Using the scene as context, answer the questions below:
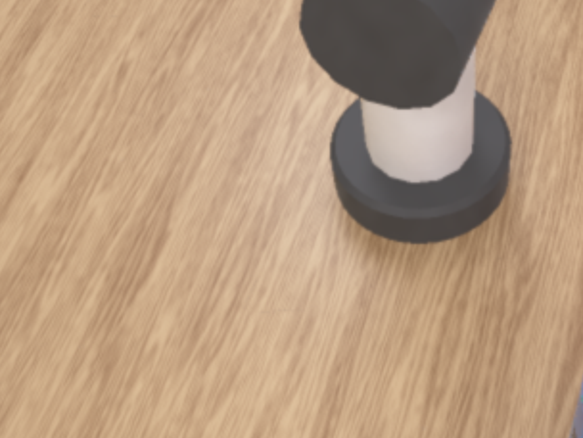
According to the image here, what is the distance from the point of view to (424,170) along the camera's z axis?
0.579m

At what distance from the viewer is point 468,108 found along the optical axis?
55.9cm

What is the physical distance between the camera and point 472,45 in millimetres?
478

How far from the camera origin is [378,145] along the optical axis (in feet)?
1.898

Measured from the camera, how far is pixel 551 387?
1.758 feet

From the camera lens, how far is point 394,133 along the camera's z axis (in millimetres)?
558

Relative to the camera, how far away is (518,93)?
2.177 feet

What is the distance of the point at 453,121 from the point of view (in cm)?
55.2

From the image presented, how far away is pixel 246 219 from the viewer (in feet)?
2.077
